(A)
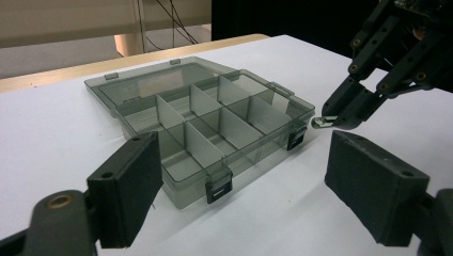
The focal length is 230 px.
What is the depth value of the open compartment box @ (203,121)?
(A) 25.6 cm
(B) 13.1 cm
A
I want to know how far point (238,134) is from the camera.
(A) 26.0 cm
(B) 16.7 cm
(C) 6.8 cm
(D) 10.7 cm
A
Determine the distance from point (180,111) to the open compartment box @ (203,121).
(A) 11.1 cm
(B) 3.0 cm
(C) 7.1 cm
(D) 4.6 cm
C
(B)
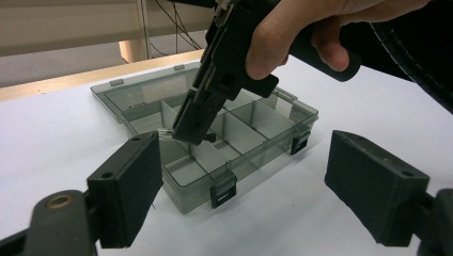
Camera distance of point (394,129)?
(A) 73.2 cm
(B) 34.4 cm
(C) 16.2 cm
B
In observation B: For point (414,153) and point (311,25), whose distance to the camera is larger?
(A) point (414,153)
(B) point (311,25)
A
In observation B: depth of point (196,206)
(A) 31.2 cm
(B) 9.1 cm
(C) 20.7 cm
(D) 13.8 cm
C
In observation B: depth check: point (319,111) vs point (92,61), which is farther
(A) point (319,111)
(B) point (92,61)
B
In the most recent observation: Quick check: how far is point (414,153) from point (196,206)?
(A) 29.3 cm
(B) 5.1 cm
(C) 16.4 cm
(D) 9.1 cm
A
